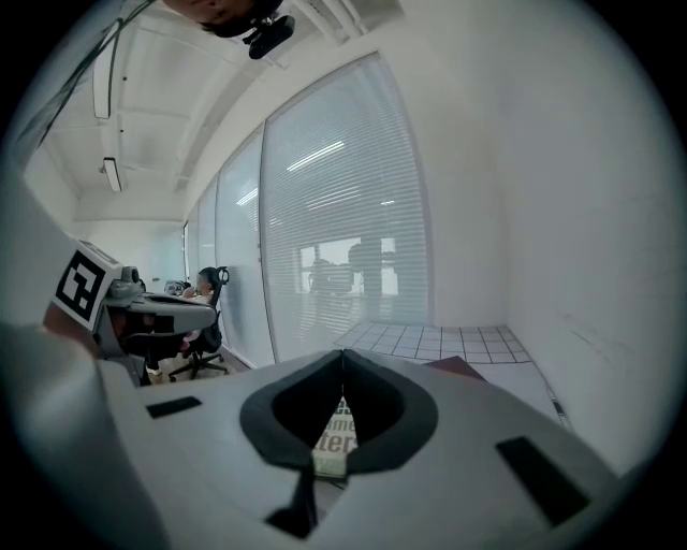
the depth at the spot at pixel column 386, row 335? 54.4 cm
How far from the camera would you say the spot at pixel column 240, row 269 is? 127.6 cm
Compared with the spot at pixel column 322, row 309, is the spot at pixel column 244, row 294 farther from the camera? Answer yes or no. yes
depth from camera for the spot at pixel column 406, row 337 50.9 cm
